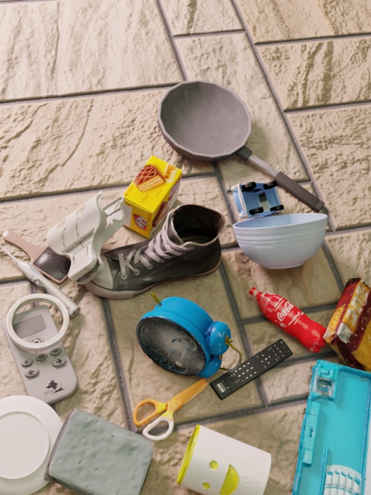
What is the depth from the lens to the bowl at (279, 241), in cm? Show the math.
Opposite edges: (235, 237), (326, 228)
Actual size across the view ≈ 14.9 cm
Size in pixels = √((326 − 235)² + (237 − 228)²) = 91 px
Focal length ≈ 630 px
Distance from the camera = focal length × actual size ÷ size in pixels = 630 × 14.9 ÷ 91 = 103.2 cm
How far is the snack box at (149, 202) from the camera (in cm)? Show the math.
Opposite edges: (170, 163), (129, 229)
Actual size across the view ≈ 13.0 cm
Size in pixels = √((170 − 129)² + (229 − 163)²) = 78 px
Distance from the camera = focal length × actual size ÷ size in pixels = 630 × 13.0 ÷ 78 = 105.0 cm
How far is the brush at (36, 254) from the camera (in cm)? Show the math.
Opposite edges: (4, 231), (67, 274)
Actual size across the view ≈ 12.5 cm
Size in pixels = √((67 − 4)² + (274 − 231)²) = 76 px
Distance from the camera = focal length × actual size ÷ size in pixels = 630 × 12.5 ÷ 76 = 103.6 cm
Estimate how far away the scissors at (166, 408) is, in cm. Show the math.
Opposite edges: (133, 412), (208, 385)
Actual size across the view ≈ 11.6 cm
Size in pixels = √((208 − 133)² + (412 − 385)²) = 80 px
Distance from the camera = focal length × actual size ÷ size in pixels = 630 × 11.6 ÷ 80 = 91.3 cm
